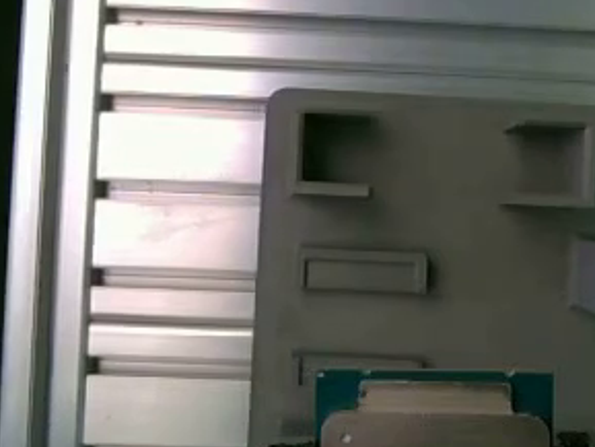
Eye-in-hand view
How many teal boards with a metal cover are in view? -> Just one
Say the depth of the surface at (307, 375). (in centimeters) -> 36.6 cm
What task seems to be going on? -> Handling or placing an electronic part at a fixture
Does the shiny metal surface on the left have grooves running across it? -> Yes, several grooves run across the shiny metal surface.
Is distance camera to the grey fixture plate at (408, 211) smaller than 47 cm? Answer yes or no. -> yes
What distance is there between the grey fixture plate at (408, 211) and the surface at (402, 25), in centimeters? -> 8.7 cm
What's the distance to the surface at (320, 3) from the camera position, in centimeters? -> 37.5 cm
